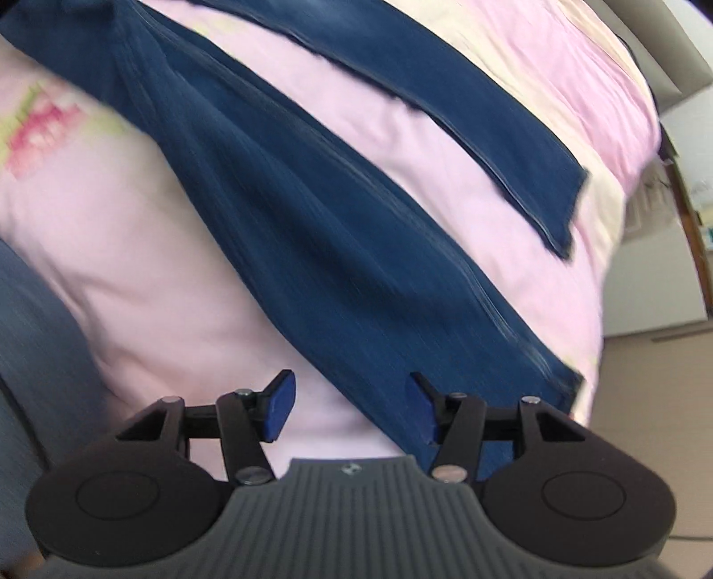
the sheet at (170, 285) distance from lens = 19cm.
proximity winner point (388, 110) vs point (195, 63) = Point (195, 63).
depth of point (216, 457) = 17cm.
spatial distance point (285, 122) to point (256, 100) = 3cm.
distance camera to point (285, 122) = 23cm.
